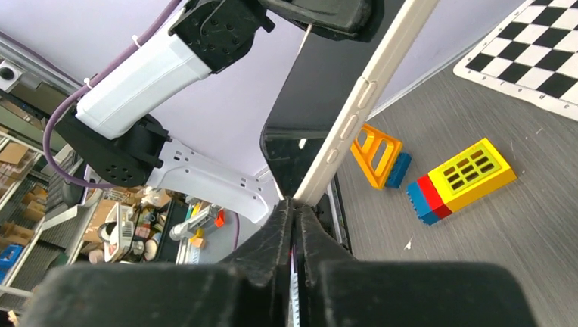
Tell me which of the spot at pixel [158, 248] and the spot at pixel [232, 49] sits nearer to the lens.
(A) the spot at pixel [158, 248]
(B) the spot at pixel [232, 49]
B
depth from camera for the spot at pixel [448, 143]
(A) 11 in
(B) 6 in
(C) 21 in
C
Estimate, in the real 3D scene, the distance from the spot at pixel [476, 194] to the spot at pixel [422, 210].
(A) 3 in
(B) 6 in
A
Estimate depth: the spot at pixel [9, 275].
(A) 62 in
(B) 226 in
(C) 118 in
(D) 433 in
C
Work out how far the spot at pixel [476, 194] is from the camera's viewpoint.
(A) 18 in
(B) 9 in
A
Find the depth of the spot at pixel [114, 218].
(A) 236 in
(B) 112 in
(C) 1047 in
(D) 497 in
B
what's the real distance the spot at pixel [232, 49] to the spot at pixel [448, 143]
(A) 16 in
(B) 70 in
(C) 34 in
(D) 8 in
A
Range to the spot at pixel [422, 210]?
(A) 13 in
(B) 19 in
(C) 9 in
B
